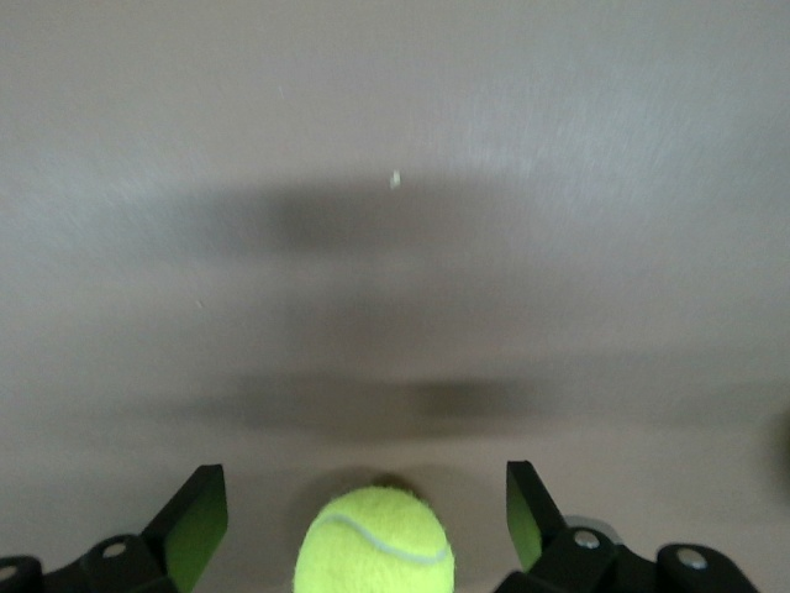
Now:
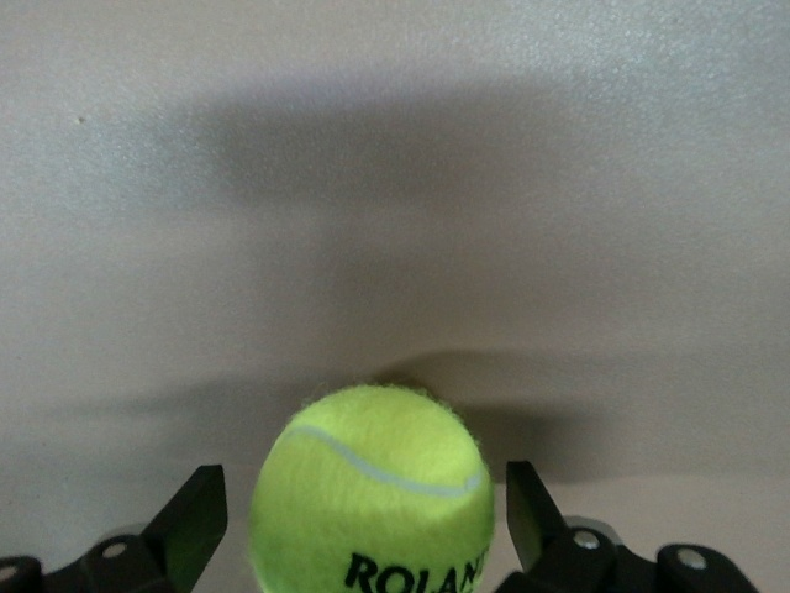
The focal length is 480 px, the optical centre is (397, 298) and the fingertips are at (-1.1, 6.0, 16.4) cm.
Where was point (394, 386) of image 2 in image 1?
[393, 488]
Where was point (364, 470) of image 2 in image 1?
[376, 545]
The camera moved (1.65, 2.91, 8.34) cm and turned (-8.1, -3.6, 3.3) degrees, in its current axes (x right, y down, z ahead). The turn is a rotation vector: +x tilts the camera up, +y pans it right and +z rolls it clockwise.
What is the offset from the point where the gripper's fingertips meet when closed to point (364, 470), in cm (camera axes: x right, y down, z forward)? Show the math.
Match in image 1: (376, 545)
Lens distortion: small
Corrected for the turn = (376, 545) rotated by (8.1, 3.6, -3.3) degrees = (418, 464)
Shift in x = 418 − 364 = 54 px
Pixels from centre = 418 − 397 = 21 px
Depth = (focal length × move right − pixels from centre × move ahead) ÷ shift = (480 × 1.65 − 21 × 8.34) ÷ 54 = (792 − 175.14) ÷ 54 = 616.86 ÷ 54 = 11.4 cm
Right of the camera = (x − centre x) × depth ÷ focal length = (364 − 397) × 11.4 ÷ 480 = -0.8 cm
Down from the camera = (y − centre y) × depth ÷ focal length = (470 − 298) × 11.4 ÷ 480 = 4.1 cm
Offset = (right, down, depth) − fingertips = (-0.8, 4.1, 11.4) − (-1.1, 6.0, 16.4) = (0.3, -1.9, -5.0) cm
Would the fingertips close on that exact spot? no
